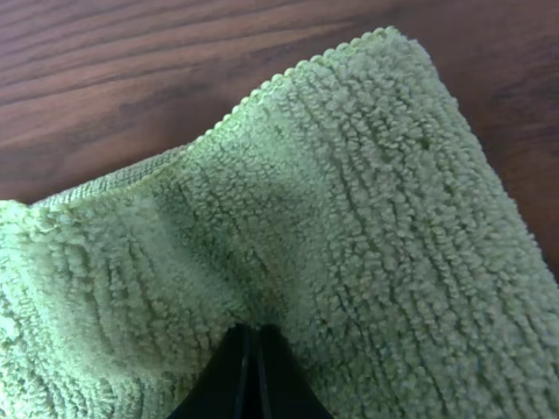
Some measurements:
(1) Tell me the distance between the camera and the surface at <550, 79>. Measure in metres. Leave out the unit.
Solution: 0.098
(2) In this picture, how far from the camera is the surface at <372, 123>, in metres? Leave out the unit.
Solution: 0.091
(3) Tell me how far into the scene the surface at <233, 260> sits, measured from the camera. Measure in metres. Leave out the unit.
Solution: 0.099
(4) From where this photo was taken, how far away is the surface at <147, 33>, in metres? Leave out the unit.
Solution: 0.131
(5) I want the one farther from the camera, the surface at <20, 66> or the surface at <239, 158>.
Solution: surface at <20, 66>
